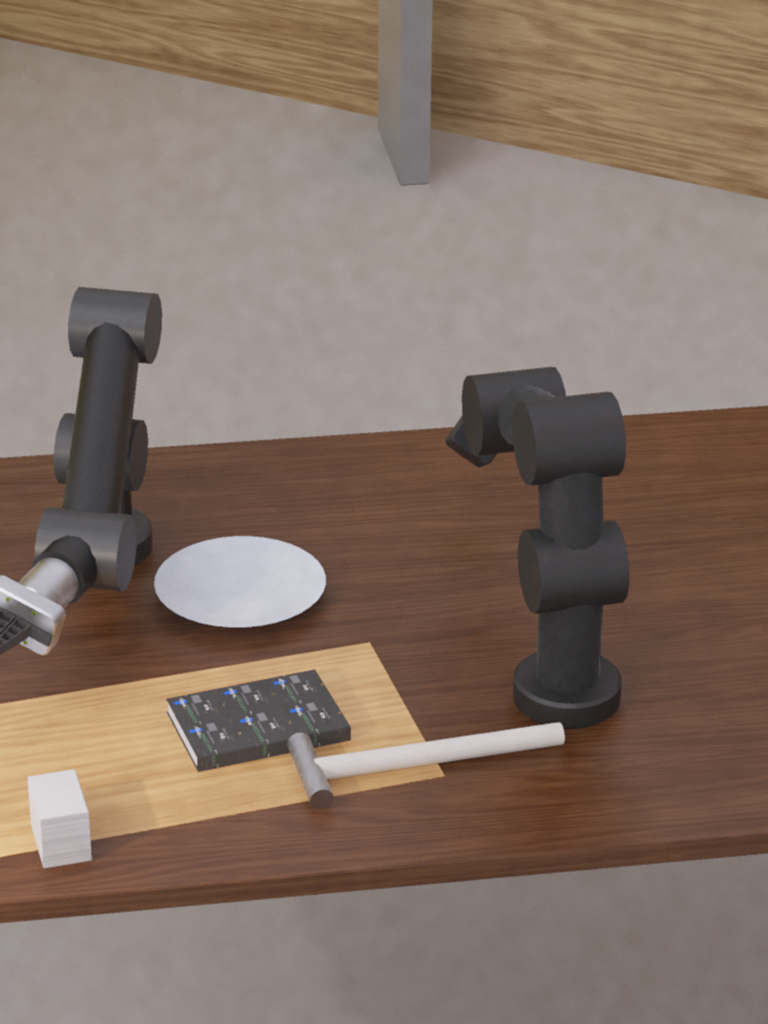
The spot at (521, 522) sits 11.4 ft from the camera.
Weighing the plate located at (240, 581) against the block located at (59, 818) for camera distance, the nearer is the block.
The hammer located at (409, 756) and the plate located at (240, 581) are 1.5 ft apart.
As the crow flies, the spot at (529, 668) to the book located at (256, 719) is 1.1 ft.
